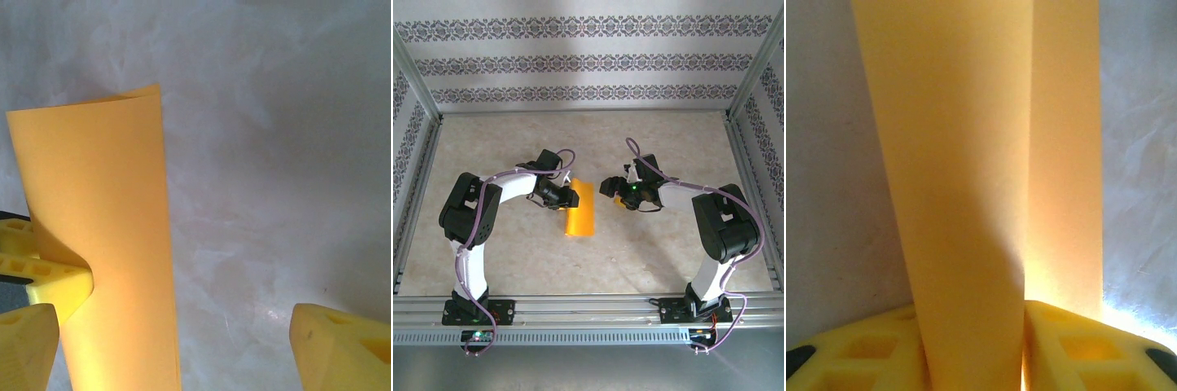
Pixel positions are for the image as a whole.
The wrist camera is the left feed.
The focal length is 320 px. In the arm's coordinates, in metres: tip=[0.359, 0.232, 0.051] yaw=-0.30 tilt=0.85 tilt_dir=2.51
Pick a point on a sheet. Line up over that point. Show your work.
Sheet: pixel (103, 236)
Where the gripper would land: (252, 277)
Offset right in the picture ≈ -0.081 m
Offset up in the picture ≈ 0.000 m
Picture right, in the arm's axes = (cos(yaw), sin(yaw)) = (cos(-0.30), sin(-0.30)) = (0.955, -0.296)
Picture up, in the arm's axes = (-sin(yaw), cos(yaw)) = (0.296, 0.955)
Move = offset right × picture right + offset up × picture up = -0.081 × (0.955, -0.296) + 0.000 × (0.296, 0.955) = (-0.077, 0.024) m
New position = tip + move = (0.359, 0.232) + (-0.077, 0.024) = (0.282, 0.256) m
Distance to move = √((-0.077)² + 0.024²) = 0.081 m
Lined up before the move (within 0.02 m)? 0.081 ≥ 0.02, so no
